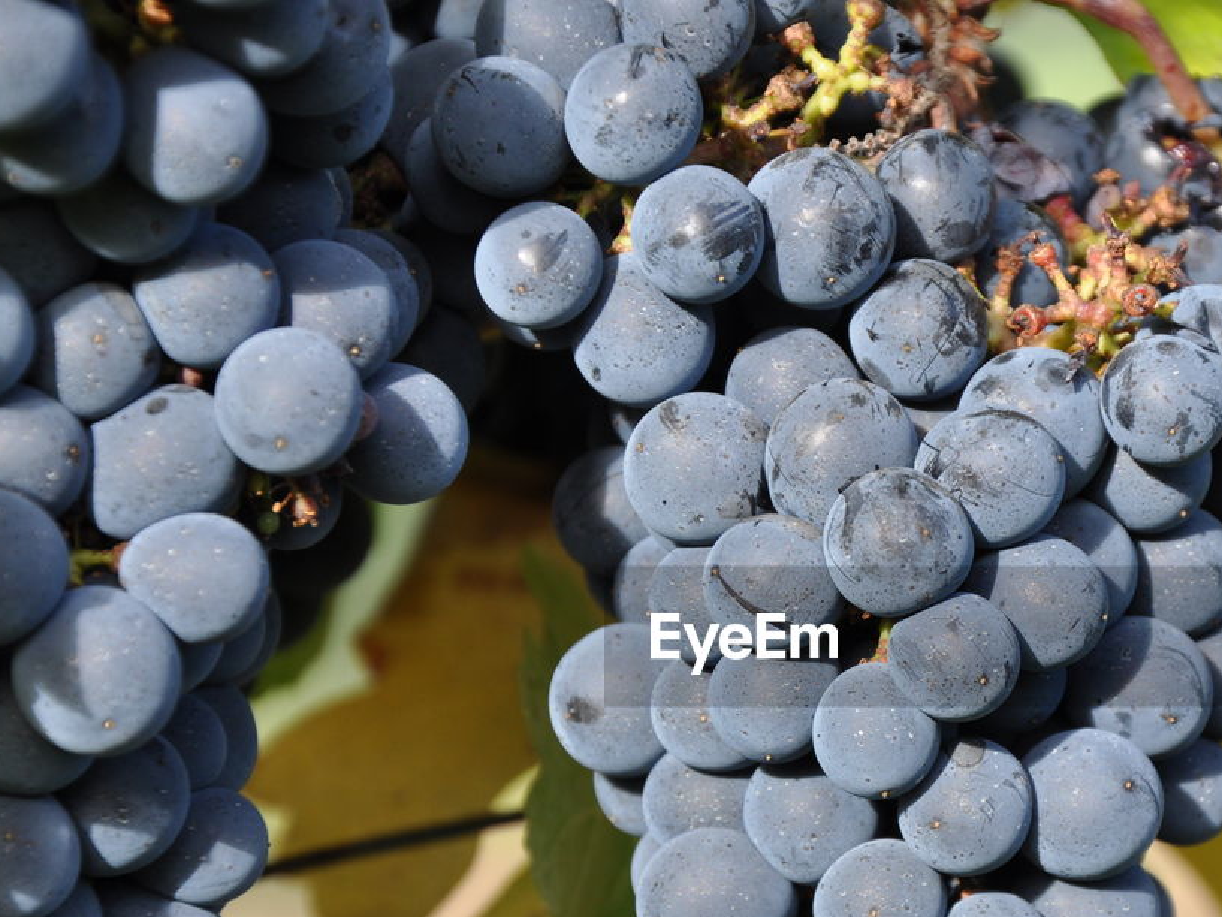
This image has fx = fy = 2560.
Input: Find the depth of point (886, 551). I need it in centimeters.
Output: 18.7 centimeters, roughly.
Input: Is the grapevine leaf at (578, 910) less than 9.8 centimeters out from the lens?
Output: No
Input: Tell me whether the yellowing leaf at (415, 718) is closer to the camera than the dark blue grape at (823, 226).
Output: No
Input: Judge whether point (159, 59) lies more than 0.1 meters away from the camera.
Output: Yes
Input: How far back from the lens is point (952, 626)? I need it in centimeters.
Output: Maybe 19.0 centimeters.
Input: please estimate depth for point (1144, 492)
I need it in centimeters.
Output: It's 20.0 centimeters away.
